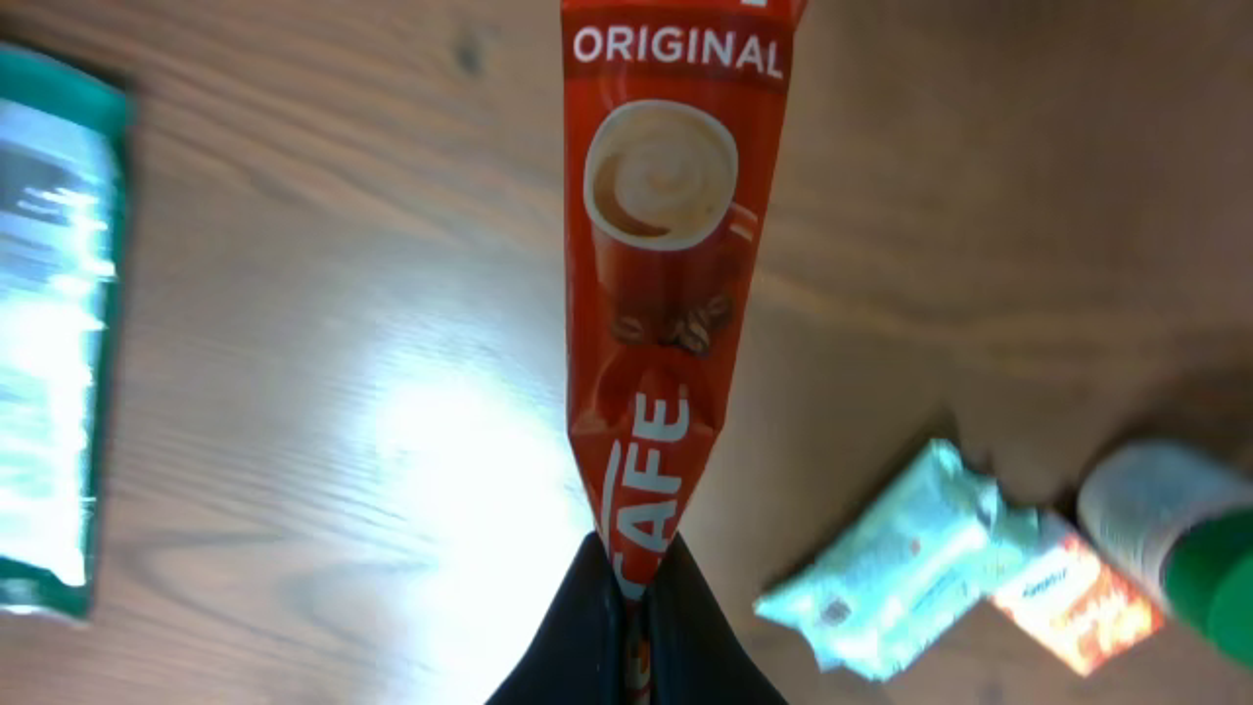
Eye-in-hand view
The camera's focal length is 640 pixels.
> Exchanging the red sachet @ column 676, row 61 with the pale teal packet @ column 936, row 545, does the pale teal packet @ column 936, row 545 travel toward the image's left or right side?
left
> If y counts upward from the bottom of the image, does max(y of the red sachet @ column 676, row 61, y of the pale teal packet @ column 936, row 545) equal the y of the red sachet @ column 676, row 61?
yes
> Which would a lidar pulse from the camera bounce back from later: the pale teal packet @ column 936, row 545 or the red sachet @ column 676, row 61?
the pale teal packet
> Which side of the photo, bottom or top, should a crop start from so that the pale teal packet @ column 936, row 545 disappears before the red sachet @ column 676, row 61?
bottom
> In this photo, which edge of the red sachet @ column 676, row 61 faces toward the pale teal packet @ column 936, row 545: right or left?
right
> Someone says the pale teal packet @ column 936, row 545 is farther from the camera than the red sachet @ column 676, row 61. Are they right?
yes
